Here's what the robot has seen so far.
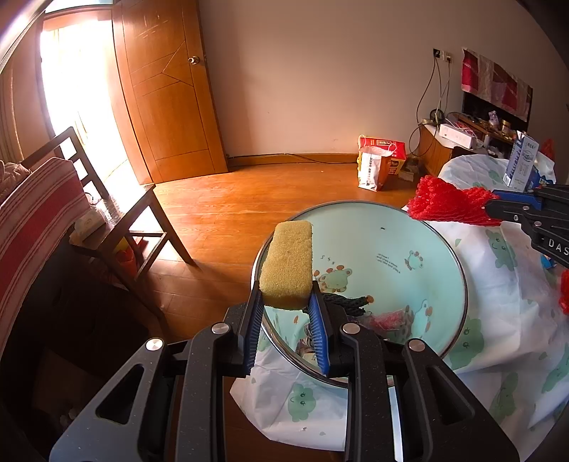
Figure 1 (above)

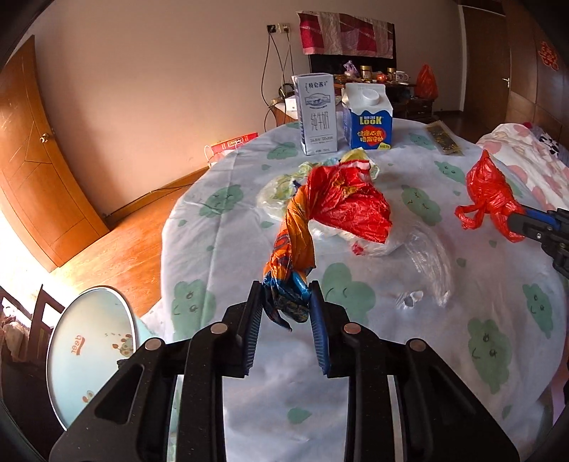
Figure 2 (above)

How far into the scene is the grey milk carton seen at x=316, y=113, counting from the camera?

11.4 in

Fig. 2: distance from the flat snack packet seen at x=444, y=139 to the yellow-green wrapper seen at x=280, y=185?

13.2 in

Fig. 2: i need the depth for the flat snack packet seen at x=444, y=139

11.9 in

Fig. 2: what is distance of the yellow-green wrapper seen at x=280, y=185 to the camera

9.1 in

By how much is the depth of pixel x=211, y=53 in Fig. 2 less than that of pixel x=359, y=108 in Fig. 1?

12.7 in

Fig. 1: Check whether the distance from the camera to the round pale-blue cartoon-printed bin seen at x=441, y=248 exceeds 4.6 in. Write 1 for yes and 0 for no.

1

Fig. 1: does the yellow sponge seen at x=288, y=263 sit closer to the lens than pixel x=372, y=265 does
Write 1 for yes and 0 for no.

1

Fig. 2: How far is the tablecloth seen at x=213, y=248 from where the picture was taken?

8.3 in

